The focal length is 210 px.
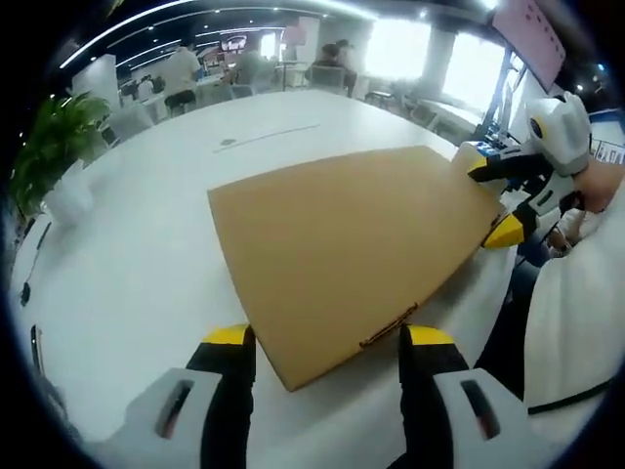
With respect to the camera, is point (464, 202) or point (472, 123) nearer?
point (464, 202)

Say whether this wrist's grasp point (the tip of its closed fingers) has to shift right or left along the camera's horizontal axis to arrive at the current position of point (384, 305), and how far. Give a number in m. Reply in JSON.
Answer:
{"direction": "right", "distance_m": 0.036}

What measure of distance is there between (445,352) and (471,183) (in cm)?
22.9

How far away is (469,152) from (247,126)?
0.536 meters

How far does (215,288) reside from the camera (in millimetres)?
193

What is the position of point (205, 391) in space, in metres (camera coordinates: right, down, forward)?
(-0.040, 0.052, 0.047)

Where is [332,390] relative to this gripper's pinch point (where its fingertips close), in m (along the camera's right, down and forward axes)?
(0.010, 0.079, 0.018)

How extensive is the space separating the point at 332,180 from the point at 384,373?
17.9cm

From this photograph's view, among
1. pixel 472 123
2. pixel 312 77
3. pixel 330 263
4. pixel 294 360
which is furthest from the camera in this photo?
pixel 312 77

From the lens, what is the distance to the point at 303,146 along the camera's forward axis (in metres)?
0.416

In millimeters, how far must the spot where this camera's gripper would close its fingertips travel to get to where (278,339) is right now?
40

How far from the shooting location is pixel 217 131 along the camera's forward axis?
0.469 m

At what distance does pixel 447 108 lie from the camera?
158.9 centimetres

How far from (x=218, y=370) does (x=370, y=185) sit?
0.556ft

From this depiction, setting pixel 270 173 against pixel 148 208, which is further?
pixel 148 208

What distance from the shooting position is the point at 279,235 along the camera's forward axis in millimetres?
127

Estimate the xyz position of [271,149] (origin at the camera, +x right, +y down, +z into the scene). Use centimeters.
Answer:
(-10.7, -18.4, 39.3)

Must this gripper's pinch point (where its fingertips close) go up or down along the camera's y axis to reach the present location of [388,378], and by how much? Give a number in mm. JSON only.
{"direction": "down", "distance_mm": 77}

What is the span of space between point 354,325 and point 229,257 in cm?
8.0

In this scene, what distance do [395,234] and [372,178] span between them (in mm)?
66

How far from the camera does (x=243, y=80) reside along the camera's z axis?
5.926 feet

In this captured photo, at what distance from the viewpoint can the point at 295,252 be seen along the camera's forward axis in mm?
121

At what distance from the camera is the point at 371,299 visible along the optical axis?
10.8 centimetres

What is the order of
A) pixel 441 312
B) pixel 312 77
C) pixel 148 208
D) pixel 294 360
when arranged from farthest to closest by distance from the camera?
pixel 312 77 > pixel 148 208 > pixel 441 312 > pixel 294 360

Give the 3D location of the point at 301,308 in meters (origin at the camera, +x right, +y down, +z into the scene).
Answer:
(-0.011, 0.035, 0.100)

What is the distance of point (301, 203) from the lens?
0.481ft

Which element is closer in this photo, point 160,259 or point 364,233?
point 364,233
